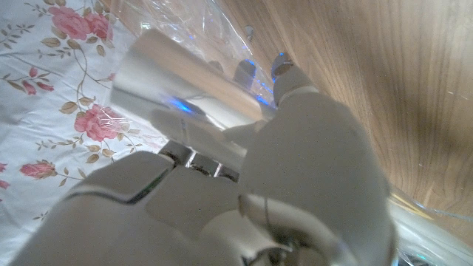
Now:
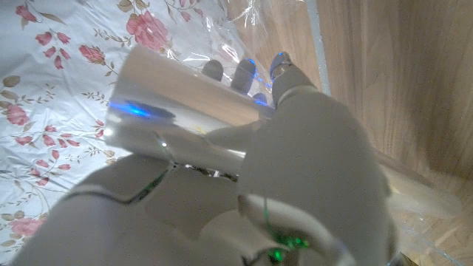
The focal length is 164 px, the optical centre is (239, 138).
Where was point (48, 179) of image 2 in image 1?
out of view
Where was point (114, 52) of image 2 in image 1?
[65, 156]
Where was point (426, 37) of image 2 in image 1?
[345, 61]
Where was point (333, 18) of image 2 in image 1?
[271, 64]
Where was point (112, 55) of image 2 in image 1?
[64, 160]
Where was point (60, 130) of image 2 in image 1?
out of view
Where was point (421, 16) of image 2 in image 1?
[335, 49]
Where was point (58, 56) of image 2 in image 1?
out of view
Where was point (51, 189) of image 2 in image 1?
out of view
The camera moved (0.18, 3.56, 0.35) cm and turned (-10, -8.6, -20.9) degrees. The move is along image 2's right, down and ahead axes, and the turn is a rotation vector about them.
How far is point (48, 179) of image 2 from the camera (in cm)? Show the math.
Same point in image 1: out of view, so can't triangulate
Estimated depth ~ 40.7 cm
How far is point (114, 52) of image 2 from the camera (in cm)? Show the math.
Same point in image 1: (65, 156)
Lens distortion: small, but non-square pixels can throw off triangulation
Estimated depth ~ 38.9 cm
